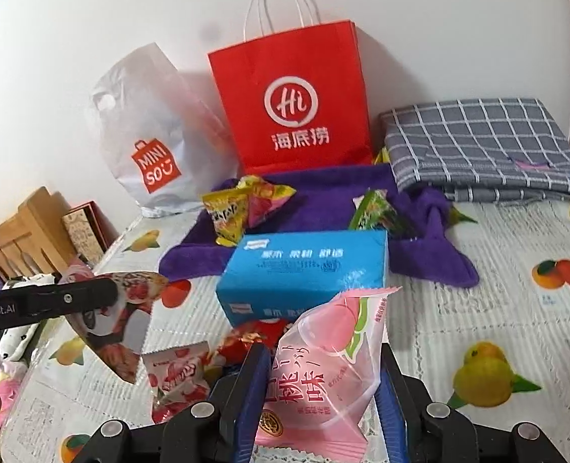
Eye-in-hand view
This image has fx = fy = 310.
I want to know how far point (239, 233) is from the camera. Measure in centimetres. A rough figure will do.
41 centimetres
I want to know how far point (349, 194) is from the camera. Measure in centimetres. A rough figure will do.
48 centimetres
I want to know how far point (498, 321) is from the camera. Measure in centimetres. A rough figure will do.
23 centimetres
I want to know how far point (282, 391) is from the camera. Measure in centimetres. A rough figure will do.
10 centimetres
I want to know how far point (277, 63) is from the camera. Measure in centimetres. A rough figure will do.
43 centimetres
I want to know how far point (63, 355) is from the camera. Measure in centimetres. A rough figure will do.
34 centimetres
